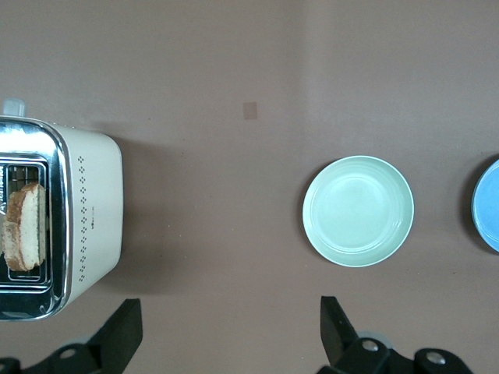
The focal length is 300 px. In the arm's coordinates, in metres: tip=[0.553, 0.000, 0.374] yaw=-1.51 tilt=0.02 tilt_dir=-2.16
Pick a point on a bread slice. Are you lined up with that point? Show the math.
Bread slice: at (23, 227)
Going straight down, the gripper lands at: (242, 203)
Error right in the image ≈ -0.234 m
Error up in the image ≈ 0.010 m, after correcting for the viewing angle (in raw pixels, the point is below the landing spot)
Image right, in the arm's axes = (cos(yaw), sin(yaw)) = (cos(-1.51), sin(-1.51)) = (0.061, -0.998)
Image up, in the arm's axes = (-sin(yaw), cos(yaw)) = (0.998, 0.061)
Move = error right × image right + error up × image up = -0.234 × (0.061, -0.998) + 0.010 × (0.998, 0.061) = (-0.004, 0.234) m
Goal = tip + move = (0.553, 0.000) + (-0.004, 0.234) = (0.549, 0.234) m
Length of the move = √((-0.004)² + 0.234²) = 0.234 m
Lined up (within 0.02 m)? 0.234 ≥ 0.02, so no
